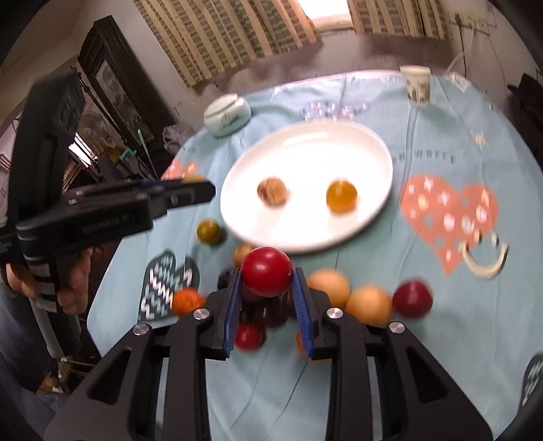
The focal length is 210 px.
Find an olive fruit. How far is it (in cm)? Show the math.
Pixel: (208, 231)
Endpoints: (200, 222), (219, 242)
Apparent size = sqrt((219 - 200)**2 + (242 - 222)**2) = 28 px
Actual size ~ 4.2 cm
Distance = focal length * actual size / apparent size = 210 * 4.2 / 28 = 31.5 cm
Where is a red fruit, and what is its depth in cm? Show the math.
Pixel: (266, 271)
Endpoints: (241, 272), (292, 272)
Apparent size = 292 - 241 = 51 px
Actual size ~ 2.9 cm
Distance = focal length * actual size / apparent size = 210 * 2.9 / 51 = 11.9 cm
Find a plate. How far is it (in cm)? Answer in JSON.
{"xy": [369, 210], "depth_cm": 21.2}
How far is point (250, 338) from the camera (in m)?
0.186
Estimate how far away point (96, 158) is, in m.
2.267
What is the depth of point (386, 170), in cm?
22.8
